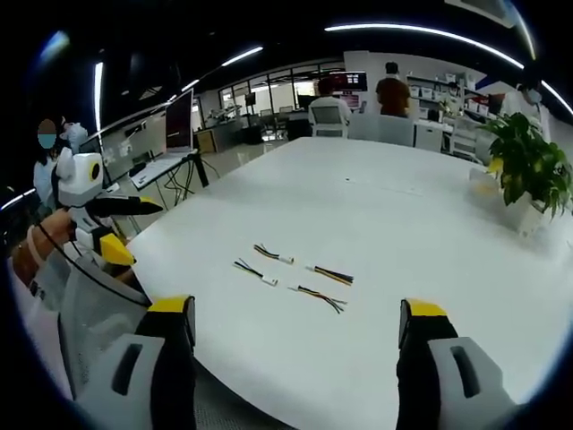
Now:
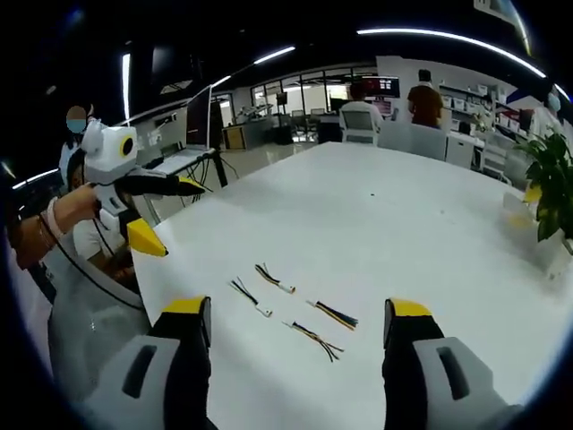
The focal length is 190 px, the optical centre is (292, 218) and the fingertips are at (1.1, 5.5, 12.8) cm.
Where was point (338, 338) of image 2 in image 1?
[338, 293]
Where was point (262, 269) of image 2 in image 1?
[261, 248]
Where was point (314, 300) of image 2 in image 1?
[312, 265]
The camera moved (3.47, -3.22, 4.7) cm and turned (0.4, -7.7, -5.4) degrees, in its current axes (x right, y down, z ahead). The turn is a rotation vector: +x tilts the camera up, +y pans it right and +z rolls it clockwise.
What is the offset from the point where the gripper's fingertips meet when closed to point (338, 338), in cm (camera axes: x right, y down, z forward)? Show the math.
In image 1: (338, 293)
Lens distortion: too large to triangulate
Depth ≈ 20.4 cm
Right of the camera ≈ 5.9 cm
Down from the camera ≈ 15.4 cm
Offset = (right, down, depth) − fingertips = (5.9, 15.4, 20.4) − (1.1, 5.5, 12.8) = (4.8, 9.9, 7.6) cm
Between the fingers? no
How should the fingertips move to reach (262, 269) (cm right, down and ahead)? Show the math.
In image 1: (261, 248)
Lens distortion: small
With the camera's turn undone = (261, 248) rotated by (-0.4, 7.7, 5.4) degrees = (284, 247)
Parallax in x = 284 − 262 = 22 px
Pixels from centre = 284 − 292 = -8 px
Depth = (focal length × move right − pixels from centre × move ahead) ÷ parallax = (190 × 3.47 − (-8) × 4.7) ÷ 22 = (659.3 − (-37.6)) ÷ 22 = 696.9 ÷ 22 = 31.7 cm
Right of the camera ≈ -5.2 cm
Down from the camera ≈ 8.7 cm
Offset = (right, down, depth) − fingertips = (-5.2, 8.7, 31.7) − (1.1, 5.5, 12.8) = (-6.3, 3.2, 18.9) cm
Between the fingers? no
